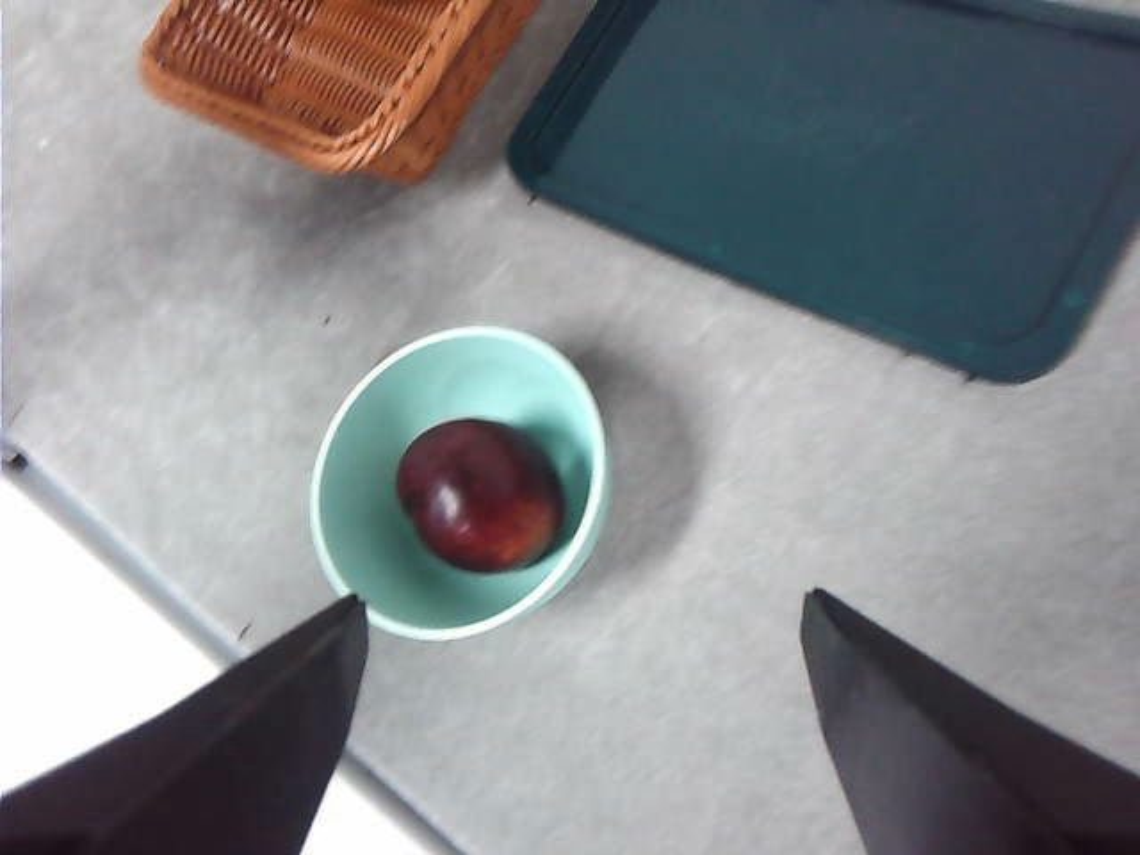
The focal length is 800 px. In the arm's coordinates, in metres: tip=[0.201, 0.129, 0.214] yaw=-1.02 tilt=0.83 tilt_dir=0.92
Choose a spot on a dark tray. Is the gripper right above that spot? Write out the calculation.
Dark tray: at (912, 168)
Spot straight below the gripper: (777, 699)
Error right in the picture ≈ 0.073 m
Error up in the picture ≈ 0.206 m
Picture right, in the arm's axes = (cos(yaw), sin(yaw)) = (cos(-1.02), sin(-1.02)) = (0.523, -0.852)
Picture up, in the arm's axes = (-sin(yaw), cos(yaw)) = (0.852, 0.523)
Move = error right × picture right + error up × picture up = 0.073 × (0.523, -0.852) + 0.206 × (0.852, 0.523) = (0.214, 0.046) m
Goal = tip + move = (0.201, 0.129) + (0.214, 0.046) = (0.415, 0.175) m
Length of the move = √(0.214² + 0.046²) = 0.219 m
Lined up (within 0.02 m)? 0.219 ≥ 0.02, so no
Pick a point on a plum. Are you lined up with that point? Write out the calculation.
Plum: at (476, 481)
Spot straight below the gripper: (777, 699)
Error right in the picture ≈ -0.090 m
Error up in the picture ≈ 0.069 m
Picture right, in the arm's axes = (cos(yaw), sin(yaw)) = (cos(-1.02), sin(-1.02)) = (0.523, -0.852)
Picture up, in the arm's axes = (-sin(yaw), cos(yaw)) = (0.852, 0.523)
Move = error right × picture right + error up × picture up = -0.090 × (0.523, -0.852) + 0.069 × (0.852, 0.523) = (0.012, 0.113) m
Goal = tip + move = (0.201, 0.129) + (0.012, 0.113) = (0.213, 0.242) m
Length of the move = √(0.012² + 0.113²) = 0.114 m
Lined up (within 0.02 m)? 0.114 ≥ 0.02, so no
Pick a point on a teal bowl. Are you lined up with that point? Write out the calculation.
Teal bowl: at (472, 373)
Spot straight below the gripper: (777, 699)
Error right in the picture ≈ -0.100 m
Error up in the picture ≈ 0.119 m
Picture right, in the arm's axes = (cos(yaw), sin(yaw)) = (cos(-1.02), sin(-1.02)) = (0.523, -0.852)
Picture up, in the arm's axes = (-sin(yaw), cos(yaw)) = (0.852, 0.523)
Move = error right × picture right + error up × picture up = -0.100 × (0.523, -0.852) + 0.119 × (0.852, 0.523) = (0.049, 0.147) m
Goal = tip + move = (0.201, 0.129) + (0.049, 0.147) = (0.250, 0.276) m
Length of the move = √(0.049² + 0.147²) = 0.155 m
Lined up (within 0.02 m)? 0.155 ≥ 0.02, so no
